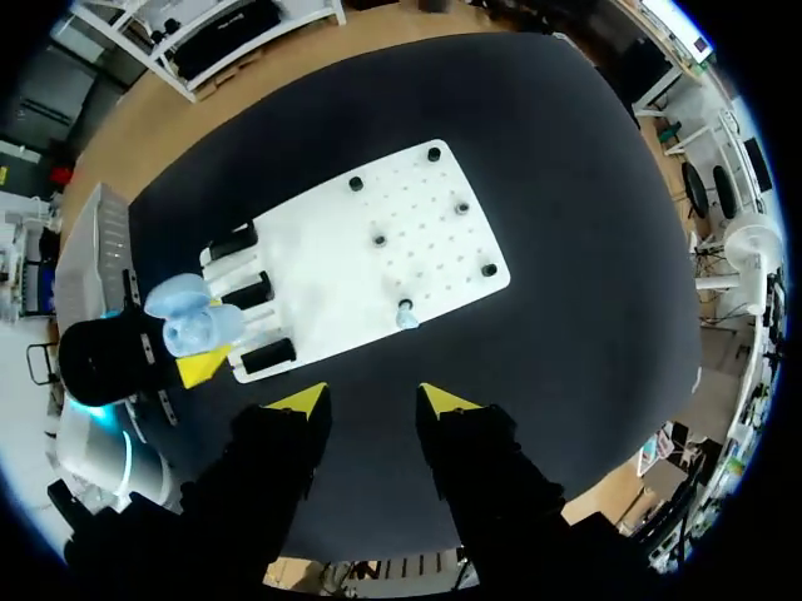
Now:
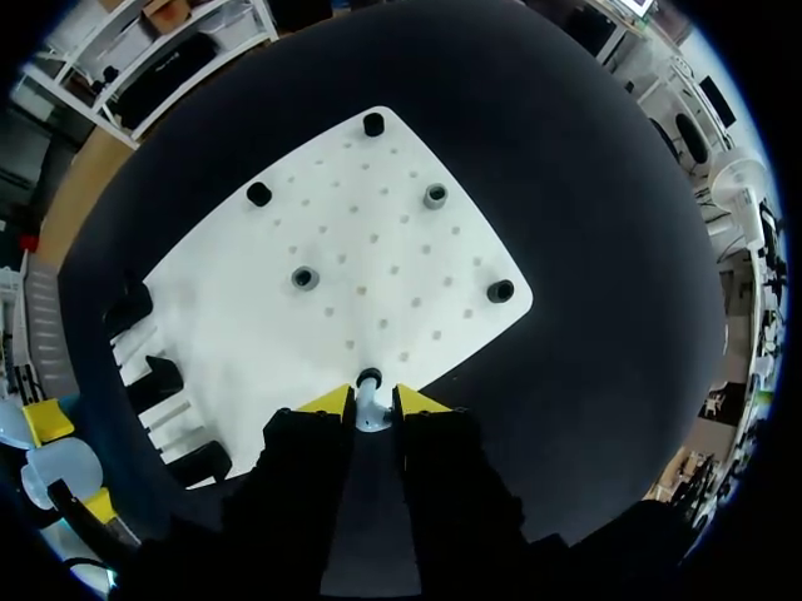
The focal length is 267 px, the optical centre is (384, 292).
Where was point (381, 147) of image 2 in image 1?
[436, 170]
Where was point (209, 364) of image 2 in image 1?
[300, 284]
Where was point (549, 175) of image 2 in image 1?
[542, 205]
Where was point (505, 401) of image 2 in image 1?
[483, 340]
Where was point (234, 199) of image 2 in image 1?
[336, 182]
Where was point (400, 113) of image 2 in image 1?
[452, 147]
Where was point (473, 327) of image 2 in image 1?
[469, 287]
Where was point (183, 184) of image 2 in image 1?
[289, 159]
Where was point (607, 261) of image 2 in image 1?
[572, 270]
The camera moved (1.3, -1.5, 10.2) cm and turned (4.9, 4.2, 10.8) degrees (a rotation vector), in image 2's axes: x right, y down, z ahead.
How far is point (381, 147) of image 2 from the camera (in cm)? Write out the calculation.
Match in image 1: (436, 170)
Lens distortion: too large to triangulate
Estimated depth ≈ 14.5 cm
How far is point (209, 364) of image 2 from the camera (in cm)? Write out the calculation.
Match in image 1: (300, 284)
Lens distortion: too large to triangulate
Estimated depth ≈ 13.5 cm
